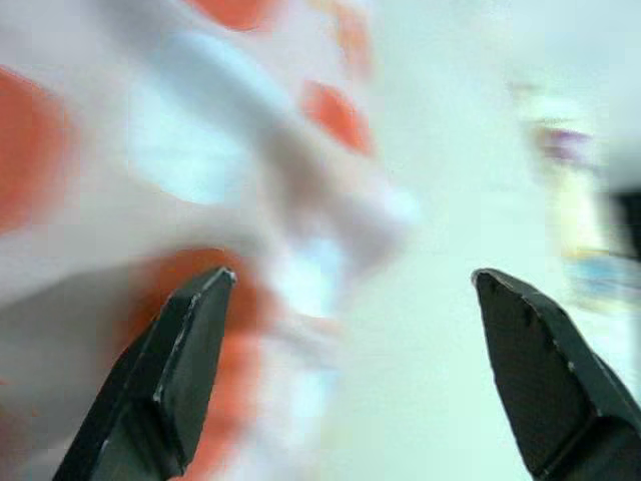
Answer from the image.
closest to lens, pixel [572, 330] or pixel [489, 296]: pixel [572, 330]
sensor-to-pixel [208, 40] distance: 116 mm
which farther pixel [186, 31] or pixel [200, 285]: pixel [186, 31]
